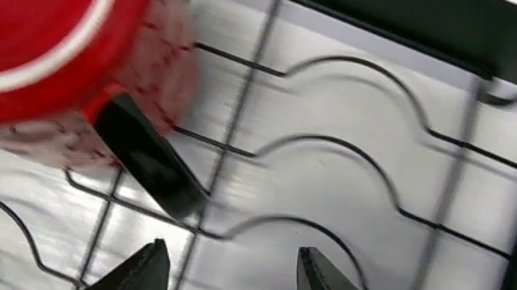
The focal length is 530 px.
From the gripper, is the dish rack at pixel x=393, y=119 toward the right or left edge of the image? Answer in JSON. -> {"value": "right"}
If the camera-carrying gripper advances 5 cm, do the fingertips travel past the point even with the dish rack at pixel x=393, y=119? Answer in JSON. -> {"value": false}
